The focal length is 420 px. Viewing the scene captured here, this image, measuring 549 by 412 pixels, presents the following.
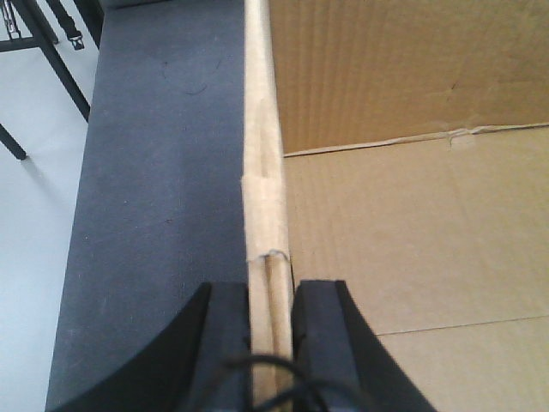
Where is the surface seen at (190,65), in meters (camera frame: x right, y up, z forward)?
(-0.120, 0.198, 0.693)

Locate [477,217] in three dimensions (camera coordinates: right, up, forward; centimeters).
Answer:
(15.6, -2.2, 31.3)

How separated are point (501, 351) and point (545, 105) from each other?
0.188 meters

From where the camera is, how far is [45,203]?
1902 millimetres

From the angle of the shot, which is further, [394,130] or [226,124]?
[226,124]

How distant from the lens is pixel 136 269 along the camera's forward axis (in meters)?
0.509

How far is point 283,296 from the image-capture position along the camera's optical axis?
9.5 centimetres

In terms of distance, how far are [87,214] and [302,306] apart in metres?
0.527

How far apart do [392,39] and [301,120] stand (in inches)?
3.34

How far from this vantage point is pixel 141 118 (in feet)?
2.101

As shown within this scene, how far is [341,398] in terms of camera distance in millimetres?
67

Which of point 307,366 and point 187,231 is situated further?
point 187,231

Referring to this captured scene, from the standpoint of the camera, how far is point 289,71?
26.6 centimetres

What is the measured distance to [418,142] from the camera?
34.3cm

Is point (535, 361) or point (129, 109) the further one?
point (129, 109)

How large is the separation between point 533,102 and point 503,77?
0.157 feet

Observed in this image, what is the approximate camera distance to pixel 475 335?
10.92 inches

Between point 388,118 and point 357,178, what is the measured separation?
2.00 inches

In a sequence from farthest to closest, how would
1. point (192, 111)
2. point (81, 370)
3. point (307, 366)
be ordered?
point (192, 111)
point (81, 370)
point (307, 366)

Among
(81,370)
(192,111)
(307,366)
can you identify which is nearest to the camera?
(307,366)

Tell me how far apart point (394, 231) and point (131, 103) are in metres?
0.491

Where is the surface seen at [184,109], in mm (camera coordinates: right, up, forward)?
(-121, 117, 640)

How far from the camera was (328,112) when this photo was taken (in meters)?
0.307
